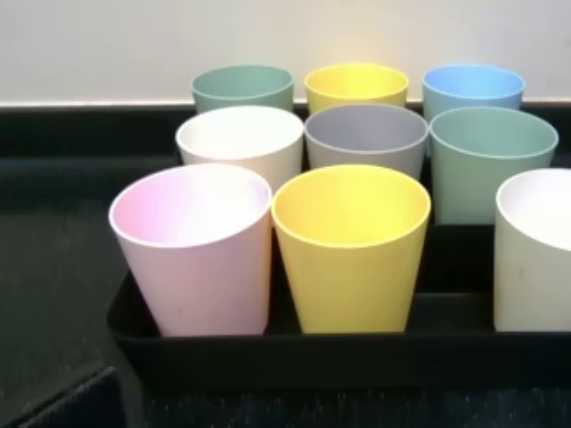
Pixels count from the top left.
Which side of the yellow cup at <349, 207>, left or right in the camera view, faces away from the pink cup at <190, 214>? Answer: right
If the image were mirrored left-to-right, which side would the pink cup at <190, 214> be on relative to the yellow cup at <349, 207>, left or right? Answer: right
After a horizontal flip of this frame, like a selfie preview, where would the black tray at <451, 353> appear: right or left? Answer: left
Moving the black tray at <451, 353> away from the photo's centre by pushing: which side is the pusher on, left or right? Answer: left
